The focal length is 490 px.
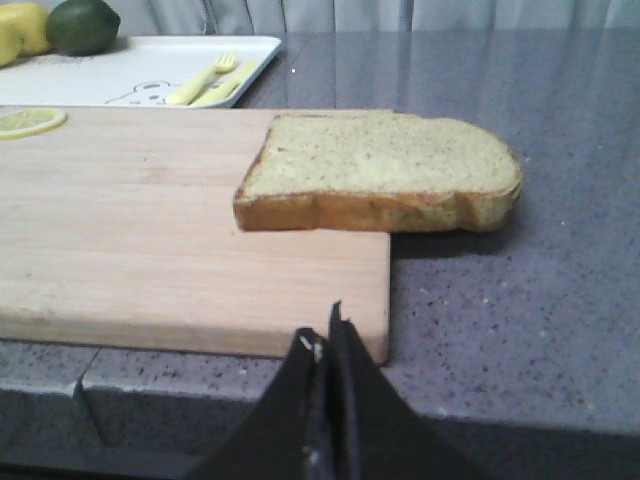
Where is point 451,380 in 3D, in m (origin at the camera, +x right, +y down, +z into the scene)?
(0.050, 0.056, 0.182)

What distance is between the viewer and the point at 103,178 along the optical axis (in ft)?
0.982

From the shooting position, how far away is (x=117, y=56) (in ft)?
2.024

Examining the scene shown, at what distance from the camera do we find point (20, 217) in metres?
0.263

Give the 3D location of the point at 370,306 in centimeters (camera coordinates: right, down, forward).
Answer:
(2.1, 3.1, 19.5)

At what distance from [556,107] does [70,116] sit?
399 mm

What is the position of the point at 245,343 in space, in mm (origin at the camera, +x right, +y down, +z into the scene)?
(-28, 45, 192)

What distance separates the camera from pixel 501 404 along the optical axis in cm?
17.3

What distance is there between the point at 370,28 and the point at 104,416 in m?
0.653

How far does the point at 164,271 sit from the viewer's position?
0.219m

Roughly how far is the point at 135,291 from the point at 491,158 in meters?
0.191

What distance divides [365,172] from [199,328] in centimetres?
11.7

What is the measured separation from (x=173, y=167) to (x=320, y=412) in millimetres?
252

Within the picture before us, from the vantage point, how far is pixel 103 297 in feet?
0.676

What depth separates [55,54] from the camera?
0.631 m

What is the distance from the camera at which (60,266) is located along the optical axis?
22.5 cm

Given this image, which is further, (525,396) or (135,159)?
(135,159)

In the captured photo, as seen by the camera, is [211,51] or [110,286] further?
[211,51]

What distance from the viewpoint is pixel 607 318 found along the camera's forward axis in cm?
20.6

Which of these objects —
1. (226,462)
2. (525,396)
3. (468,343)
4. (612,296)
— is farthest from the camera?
(612,296)

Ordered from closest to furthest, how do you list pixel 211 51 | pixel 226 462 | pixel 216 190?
pixel 226 462 → pixel 216 190 → pixel 211 51

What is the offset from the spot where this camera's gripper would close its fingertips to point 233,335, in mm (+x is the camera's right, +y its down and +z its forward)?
(-35, 9, 74)

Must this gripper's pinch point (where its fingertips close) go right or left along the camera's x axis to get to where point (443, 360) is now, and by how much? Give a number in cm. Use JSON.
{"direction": "right", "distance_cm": 4.6}

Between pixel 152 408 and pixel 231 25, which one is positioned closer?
pixel 152 408

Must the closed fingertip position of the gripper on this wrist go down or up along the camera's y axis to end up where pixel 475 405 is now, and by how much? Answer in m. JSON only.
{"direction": "down", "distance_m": 0.030}

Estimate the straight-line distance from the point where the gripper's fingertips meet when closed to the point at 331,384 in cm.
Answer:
2.1

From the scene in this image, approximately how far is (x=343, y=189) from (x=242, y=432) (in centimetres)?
17.4
